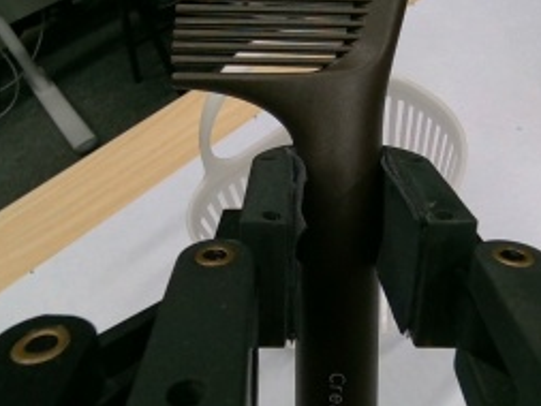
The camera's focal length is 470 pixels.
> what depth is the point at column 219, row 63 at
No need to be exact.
Roughly 9 cm.
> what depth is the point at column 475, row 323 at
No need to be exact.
Roughly 7 cm.
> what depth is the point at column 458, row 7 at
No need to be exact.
Roughly 43 cm.
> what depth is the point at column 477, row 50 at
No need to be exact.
Roughly 39 cm.
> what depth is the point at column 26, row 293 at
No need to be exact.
Roughly 32 cm.
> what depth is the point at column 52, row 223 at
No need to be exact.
Roughly 38 cm.
